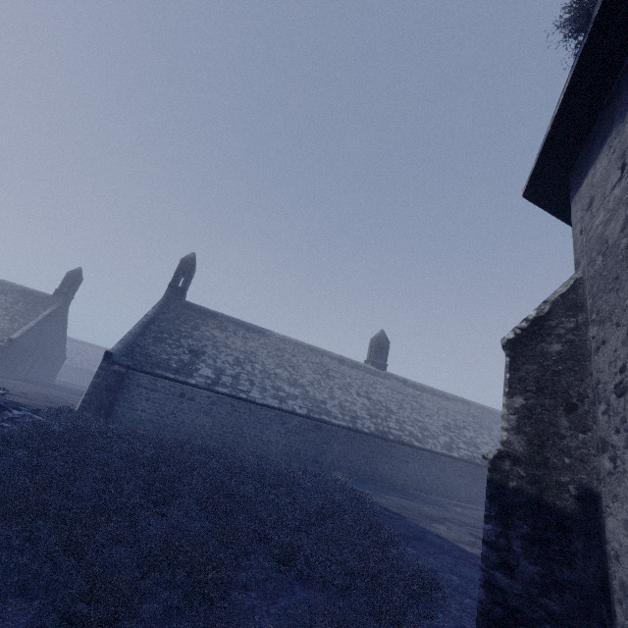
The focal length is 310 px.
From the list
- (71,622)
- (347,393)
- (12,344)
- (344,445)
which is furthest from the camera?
(12,344)

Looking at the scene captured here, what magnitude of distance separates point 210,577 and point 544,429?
4.54 metres

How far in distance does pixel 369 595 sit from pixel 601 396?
373 cm

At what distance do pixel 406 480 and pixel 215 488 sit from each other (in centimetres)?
1873

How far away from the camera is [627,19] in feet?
12.2

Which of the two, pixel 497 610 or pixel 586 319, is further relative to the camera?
pixel 586 319

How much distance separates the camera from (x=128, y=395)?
1652 centimetres

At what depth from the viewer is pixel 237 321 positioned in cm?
2598

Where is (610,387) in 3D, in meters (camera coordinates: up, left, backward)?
(-0.86, -3.50, -3.71)

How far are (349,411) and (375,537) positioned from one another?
16322 mm

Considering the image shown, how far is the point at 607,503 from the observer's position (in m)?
3.52

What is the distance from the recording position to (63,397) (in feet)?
74.5

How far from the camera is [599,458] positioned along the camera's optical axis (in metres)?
3.80

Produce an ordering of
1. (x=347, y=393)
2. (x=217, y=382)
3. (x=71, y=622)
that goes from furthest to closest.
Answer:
(x=347, y=393) → (x=217, y=382) → (x=71, y=622)

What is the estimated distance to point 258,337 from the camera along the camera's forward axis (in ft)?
82.9

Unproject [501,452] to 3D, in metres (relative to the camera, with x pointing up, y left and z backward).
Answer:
(-2.07, -2.80, -4.68)

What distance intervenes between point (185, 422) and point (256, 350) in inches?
292

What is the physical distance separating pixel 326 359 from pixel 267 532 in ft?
73.1

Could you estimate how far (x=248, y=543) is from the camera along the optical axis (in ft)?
14.6

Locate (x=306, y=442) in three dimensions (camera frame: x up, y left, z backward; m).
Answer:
(-7.89, 0.45, -19.34)

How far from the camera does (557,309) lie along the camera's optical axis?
487cm

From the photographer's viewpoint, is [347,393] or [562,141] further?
[347,393]

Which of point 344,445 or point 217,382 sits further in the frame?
point 344,445
